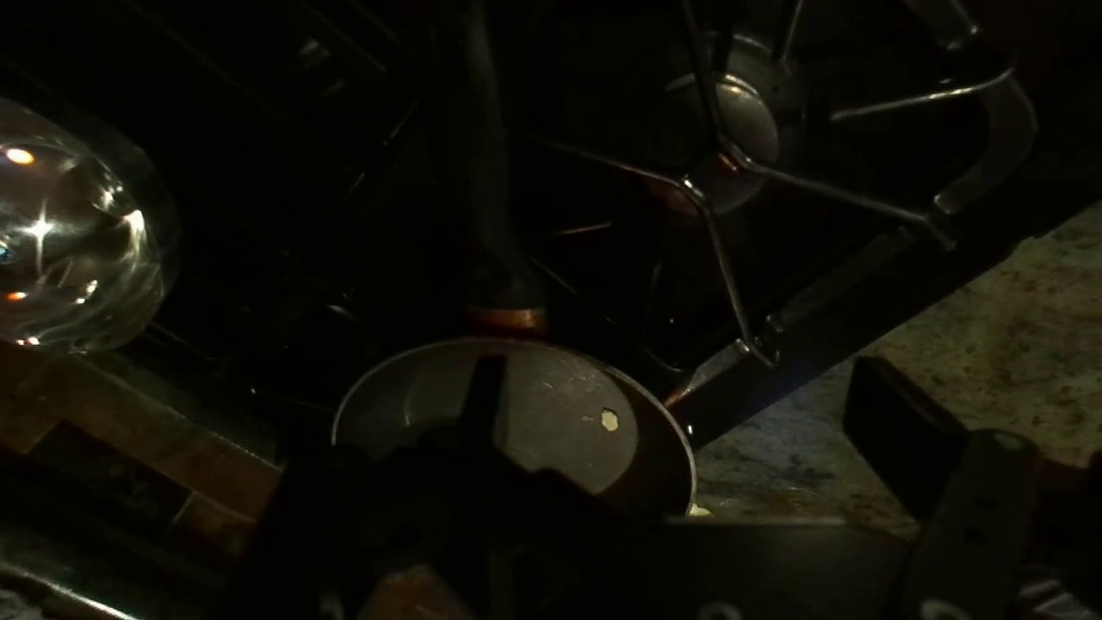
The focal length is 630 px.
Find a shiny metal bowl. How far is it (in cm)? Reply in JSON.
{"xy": [78, 241], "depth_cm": 28.3}
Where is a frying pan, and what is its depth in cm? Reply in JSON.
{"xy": [568, 409], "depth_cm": 36.5}
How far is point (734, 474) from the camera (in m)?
0.49
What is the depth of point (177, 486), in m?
0.47
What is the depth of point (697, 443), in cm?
45.3
